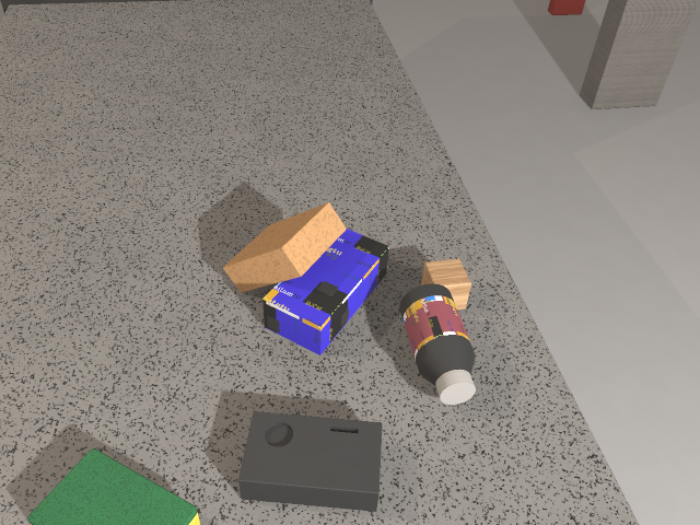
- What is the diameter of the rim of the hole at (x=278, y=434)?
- 22 mm
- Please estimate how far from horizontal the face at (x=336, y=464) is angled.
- 0°
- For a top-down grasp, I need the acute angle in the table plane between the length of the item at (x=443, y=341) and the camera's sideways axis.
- 80°
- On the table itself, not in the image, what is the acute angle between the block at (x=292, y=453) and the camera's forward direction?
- 88°
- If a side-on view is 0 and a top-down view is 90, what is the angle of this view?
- 43°
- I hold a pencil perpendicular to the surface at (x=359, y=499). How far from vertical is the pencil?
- 90°
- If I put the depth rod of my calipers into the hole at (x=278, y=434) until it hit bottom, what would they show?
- 4 mm
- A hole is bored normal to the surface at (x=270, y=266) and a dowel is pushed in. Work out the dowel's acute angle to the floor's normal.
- 90°
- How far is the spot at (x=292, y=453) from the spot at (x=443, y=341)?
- 152 mm
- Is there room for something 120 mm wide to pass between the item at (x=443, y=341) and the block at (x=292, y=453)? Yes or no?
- no
